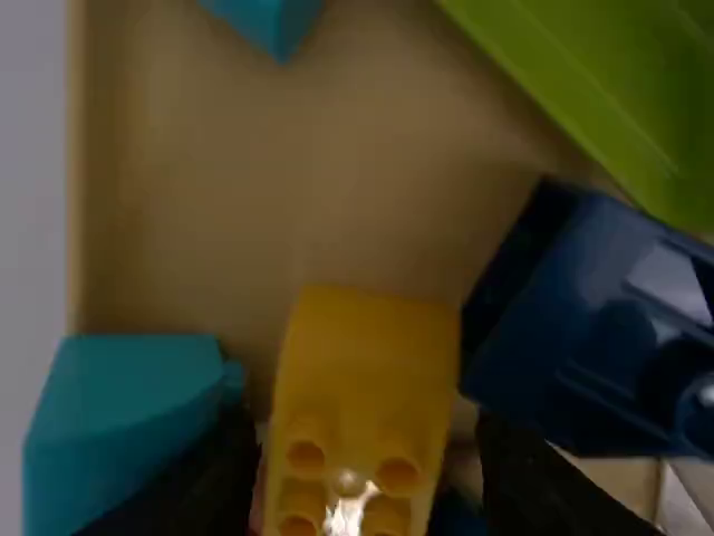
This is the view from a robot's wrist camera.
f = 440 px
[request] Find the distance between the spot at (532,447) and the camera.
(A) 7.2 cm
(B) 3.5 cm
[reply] (A) 7.2 cm
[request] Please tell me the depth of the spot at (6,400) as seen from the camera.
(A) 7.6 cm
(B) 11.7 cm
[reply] (B) 11.7 cm
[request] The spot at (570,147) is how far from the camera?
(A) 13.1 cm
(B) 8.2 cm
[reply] (B) 8.2 cm
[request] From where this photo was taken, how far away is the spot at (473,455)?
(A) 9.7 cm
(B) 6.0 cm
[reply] (A) 9.7 cm
